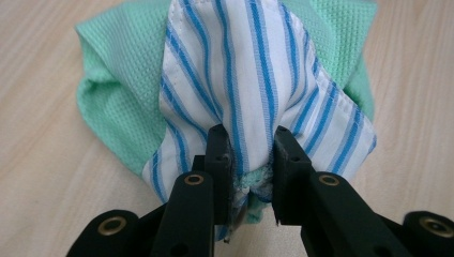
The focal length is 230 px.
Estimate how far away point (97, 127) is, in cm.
11.9
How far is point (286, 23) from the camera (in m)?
0.09
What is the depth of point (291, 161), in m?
0.08
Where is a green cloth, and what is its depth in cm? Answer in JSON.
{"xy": [122, 35], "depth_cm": 10.8}
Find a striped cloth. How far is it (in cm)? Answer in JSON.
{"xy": [246, 80], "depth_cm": 8.6}
